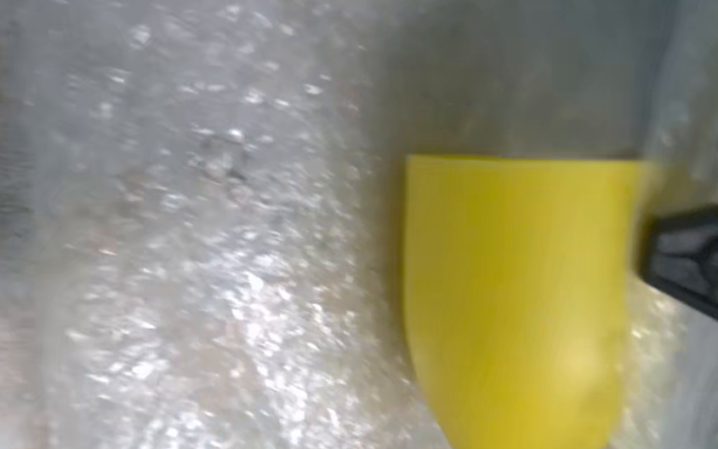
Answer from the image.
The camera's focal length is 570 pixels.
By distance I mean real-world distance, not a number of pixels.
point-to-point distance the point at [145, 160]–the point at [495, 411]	4.8 in
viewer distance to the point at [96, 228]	5.7 in
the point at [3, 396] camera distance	5.3 in
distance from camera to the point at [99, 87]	5.6 in
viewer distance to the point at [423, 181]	7.3 in
